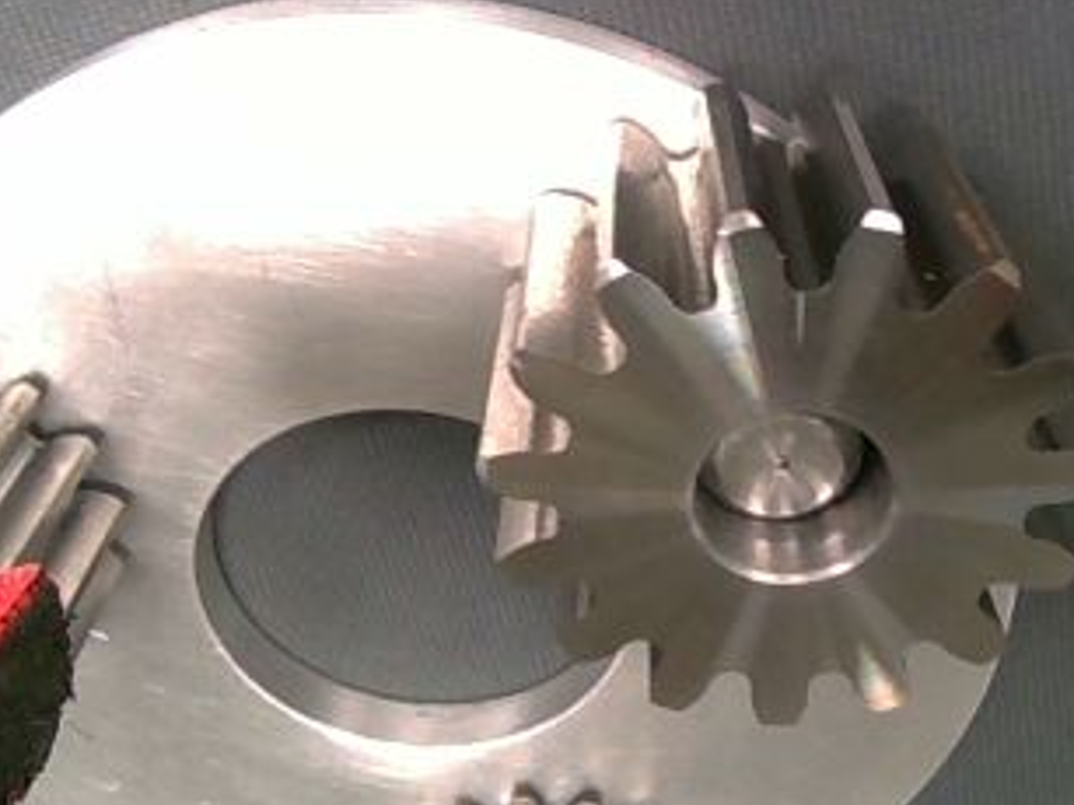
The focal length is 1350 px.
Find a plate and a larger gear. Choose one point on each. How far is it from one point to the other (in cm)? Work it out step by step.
Plate: pixel (239, 187), depth ≈ 13.2 cm
Larger gear: pixel (795, 453), depth ≈ 11.3 cm
Gap in the image plane ≈ 5.7 cm
Depth gap = 13.2 - 11.3 = 1.9 cm
Distance = √(gap in the image plane² + depth gap²) = √(5.7² + 1.9²) = 6.0 cm
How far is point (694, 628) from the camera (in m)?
0.114
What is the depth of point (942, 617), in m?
0.113
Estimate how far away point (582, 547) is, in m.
0.109
